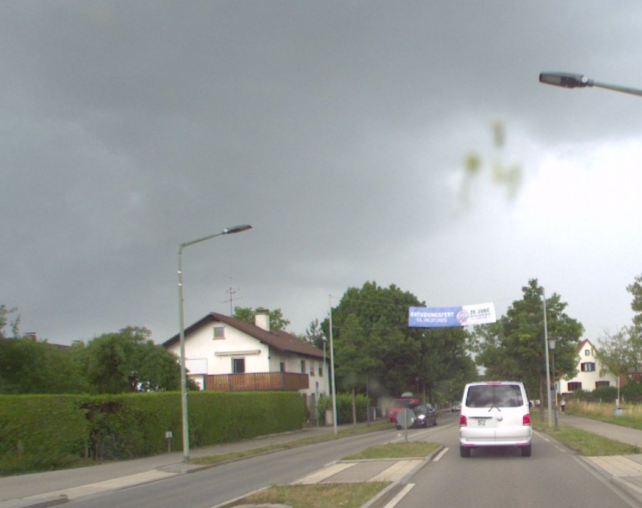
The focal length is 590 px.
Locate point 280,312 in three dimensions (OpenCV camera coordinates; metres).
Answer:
(-4.41, 7.13, 75.73)

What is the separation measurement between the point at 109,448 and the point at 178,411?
10.6ft

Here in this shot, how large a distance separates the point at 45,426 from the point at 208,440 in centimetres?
704

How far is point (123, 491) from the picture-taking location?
42.2 ft

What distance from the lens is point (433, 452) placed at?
600 inches

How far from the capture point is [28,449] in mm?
17727

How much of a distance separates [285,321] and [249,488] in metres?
63.5

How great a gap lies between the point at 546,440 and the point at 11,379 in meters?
18.9

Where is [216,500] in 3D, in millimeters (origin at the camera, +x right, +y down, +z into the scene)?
(-1777, 4122, 10283)

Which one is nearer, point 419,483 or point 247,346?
point 419,483

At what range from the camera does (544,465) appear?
11.9 m

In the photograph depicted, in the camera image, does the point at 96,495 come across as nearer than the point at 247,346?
Yes

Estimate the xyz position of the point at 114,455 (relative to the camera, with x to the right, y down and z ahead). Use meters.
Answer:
(-5.94, 5.94, 18.90)

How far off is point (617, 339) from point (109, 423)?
69510 millimetres

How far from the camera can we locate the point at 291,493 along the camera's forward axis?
961 cm

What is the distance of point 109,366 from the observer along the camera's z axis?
33.7m

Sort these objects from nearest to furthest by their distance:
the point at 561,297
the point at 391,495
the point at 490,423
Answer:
the point at 391,495 < the point at 490,423 < the point at 561,297

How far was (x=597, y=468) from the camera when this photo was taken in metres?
10.5

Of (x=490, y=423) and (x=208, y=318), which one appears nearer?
(x=490, y=423)

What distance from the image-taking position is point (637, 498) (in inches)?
279

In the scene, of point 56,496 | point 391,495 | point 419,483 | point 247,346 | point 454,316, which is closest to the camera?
point 391,495

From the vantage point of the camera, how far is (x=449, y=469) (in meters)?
12.1

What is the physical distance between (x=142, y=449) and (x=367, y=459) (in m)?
8.50
